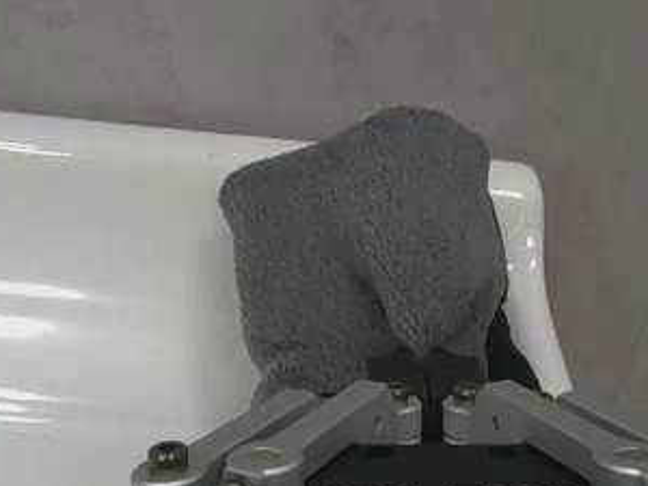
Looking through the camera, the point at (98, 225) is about 11.9 inches away.
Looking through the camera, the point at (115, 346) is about 11.8 inches away.
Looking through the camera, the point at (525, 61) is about 11.9 inches away.
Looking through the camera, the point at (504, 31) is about 11.6 inches away.
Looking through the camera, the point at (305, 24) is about 11.5 inches away.
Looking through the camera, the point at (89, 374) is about 11.6 inches away.
